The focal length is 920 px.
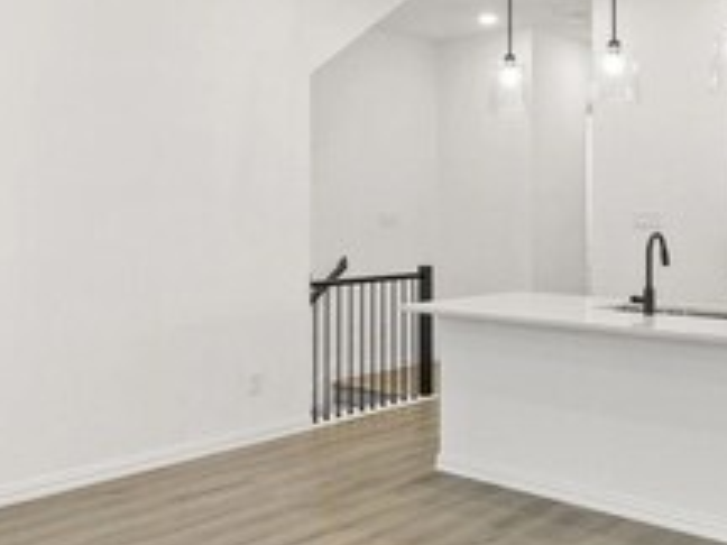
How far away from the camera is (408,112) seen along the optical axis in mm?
8124

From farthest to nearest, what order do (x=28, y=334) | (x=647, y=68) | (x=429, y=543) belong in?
1. (x=647, y=68)
2. (x=28, y=334)
3. (x=429, y=543)

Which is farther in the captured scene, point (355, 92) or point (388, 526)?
point (355, 92)

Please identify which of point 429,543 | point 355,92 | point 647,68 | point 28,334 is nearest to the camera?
point 429,543

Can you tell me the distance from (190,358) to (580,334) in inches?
87.3

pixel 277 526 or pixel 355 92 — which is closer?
pixel 277 526

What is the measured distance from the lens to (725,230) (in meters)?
5.50

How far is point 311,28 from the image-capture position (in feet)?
18.7

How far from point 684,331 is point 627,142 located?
2.78m

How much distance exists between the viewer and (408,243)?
27.0 feet

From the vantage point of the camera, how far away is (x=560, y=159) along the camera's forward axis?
8.28m

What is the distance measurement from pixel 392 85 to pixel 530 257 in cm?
194

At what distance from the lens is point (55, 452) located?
15.5ft

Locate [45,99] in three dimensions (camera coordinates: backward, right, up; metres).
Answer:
(-4.56, -1.49, 0.83)

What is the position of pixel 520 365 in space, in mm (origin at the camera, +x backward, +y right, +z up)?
(-4391, 765, -440)

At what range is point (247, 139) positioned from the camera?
542cm

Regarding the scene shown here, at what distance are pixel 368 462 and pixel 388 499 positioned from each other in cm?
65

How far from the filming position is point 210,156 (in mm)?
5251

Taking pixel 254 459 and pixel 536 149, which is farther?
pixel 536 149

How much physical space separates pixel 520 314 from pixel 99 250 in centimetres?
215

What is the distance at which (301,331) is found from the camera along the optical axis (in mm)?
5798

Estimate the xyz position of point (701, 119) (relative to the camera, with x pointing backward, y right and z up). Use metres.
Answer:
(-5.55, 2.13, 0.96)

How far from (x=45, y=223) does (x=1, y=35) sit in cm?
89
